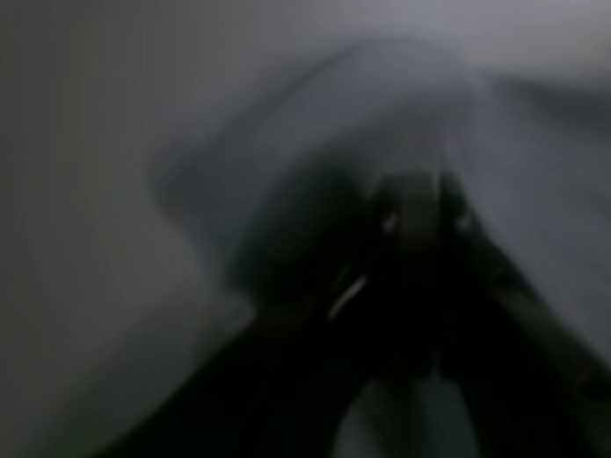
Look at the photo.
Relative to the camera, the spot at pixel <178, 185> sits at a depth of 17.3 cm.
The scene depth at the spot at pixel <56, 388> is 17.3 cm.
In camera coordinates, the spot at pixel <214, 240> has a depth of 16.5 cm.
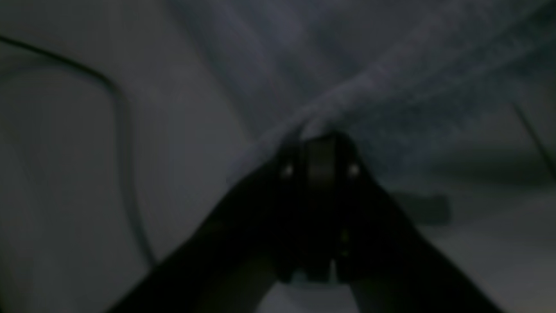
Relative to the camera, the spot at pixel <206, 12> sits at a depth of 17.5 cm.
The scene depth at the spot at pixel <105, 187> is 22.0 cm.
In camera coordinates, the spot at pixel <475, 182> has a depth of 12.8 cm.
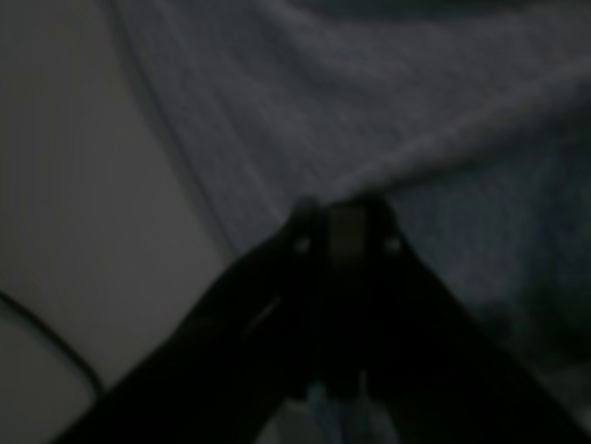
Relative to the camera, the spot at pixel <531, 228> sits at a depth of 13.2 cm.
The scene depth at the spot at pixel <21, 253> is 21.5 cm.
In camera coordinates, the spot at pixel <38, 405> has a depth of 19.4 cm.
